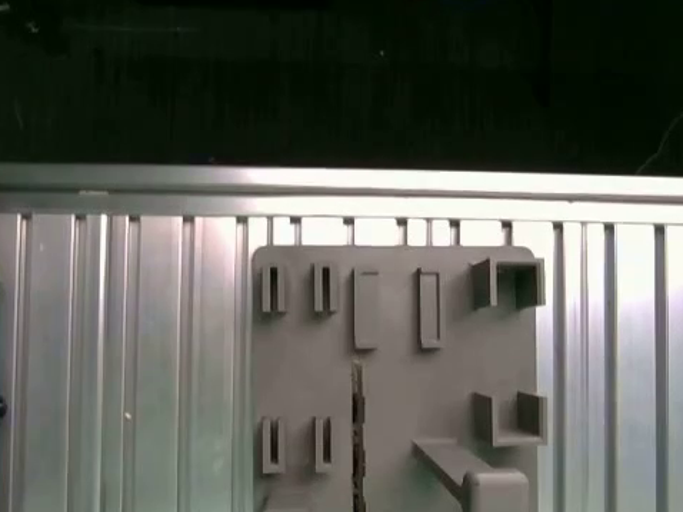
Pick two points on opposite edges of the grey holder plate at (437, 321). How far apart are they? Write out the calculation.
True size ≈ 19.8 cm
Opposite edges: (254, 400), (535, 395)
Apparent size = √((535 − 254)² + (400 − 395)²) = 281 px
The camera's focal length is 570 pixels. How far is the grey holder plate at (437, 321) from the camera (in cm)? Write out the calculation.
Depth = focal length × true size ÷ apparent size = 570 × 19.8 ÷ 281 = 40.2 cm
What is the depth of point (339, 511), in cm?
40.8
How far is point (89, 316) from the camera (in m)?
0.41
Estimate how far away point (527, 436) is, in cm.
37.8
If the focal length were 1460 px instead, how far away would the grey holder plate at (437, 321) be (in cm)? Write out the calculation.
Depth = focal length × true size ÷ apparent size = 1460 × 19.8 ÷ 281 = 102.9 cm
